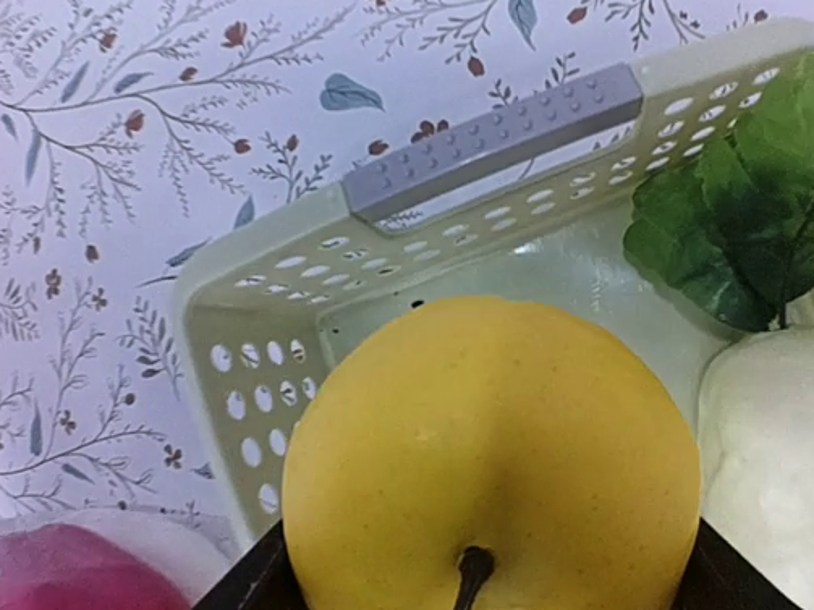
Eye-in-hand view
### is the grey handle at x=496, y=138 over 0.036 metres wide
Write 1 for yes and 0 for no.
0

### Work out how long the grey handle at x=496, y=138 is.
Estimated 0.080 metres.

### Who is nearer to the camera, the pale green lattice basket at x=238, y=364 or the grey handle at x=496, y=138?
Looks like the grey handle.

